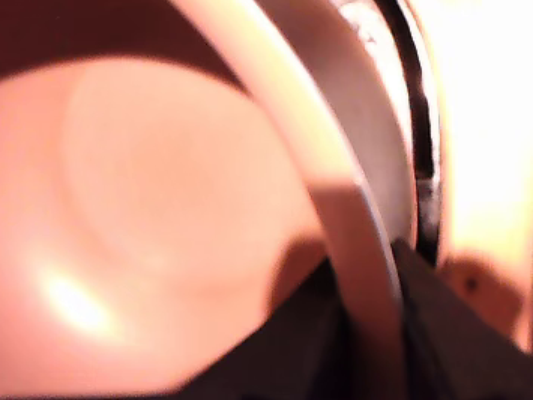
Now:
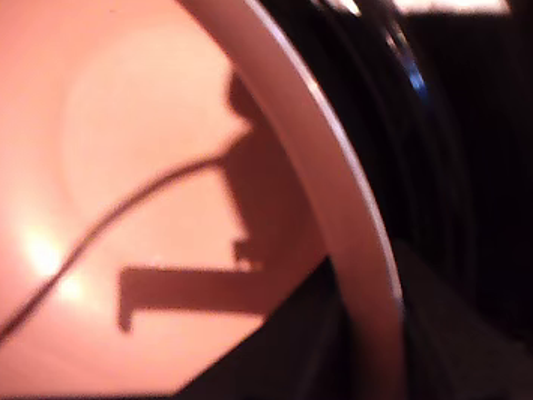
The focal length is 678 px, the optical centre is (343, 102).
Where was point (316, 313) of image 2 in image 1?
on the gripper
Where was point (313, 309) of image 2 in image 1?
on the gripper
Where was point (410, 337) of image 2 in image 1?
on the gripper
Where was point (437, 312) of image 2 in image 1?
on the gripper
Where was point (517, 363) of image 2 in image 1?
on the gripper
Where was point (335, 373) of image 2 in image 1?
on the gripper
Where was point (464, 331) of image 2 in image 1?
on the gripper
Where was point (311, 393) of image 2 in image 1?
on the gripper
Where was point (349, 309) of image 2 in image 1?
on the gripper
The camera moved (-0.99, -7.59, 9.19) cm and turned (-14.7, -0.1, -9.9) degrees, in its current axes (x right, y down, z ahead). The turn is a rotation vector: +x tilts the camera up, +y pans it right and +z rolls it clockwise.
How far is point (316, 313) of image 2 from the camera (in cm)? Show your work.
In image 1: it moves with the camera, so can't triangulate
Depth by eye ≈ 10.0 cm
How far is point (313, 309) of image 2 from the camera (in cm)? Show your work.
In image 1: it moves with the camera, so can't triangulate
Depth by eye ≈ 10.2 cm
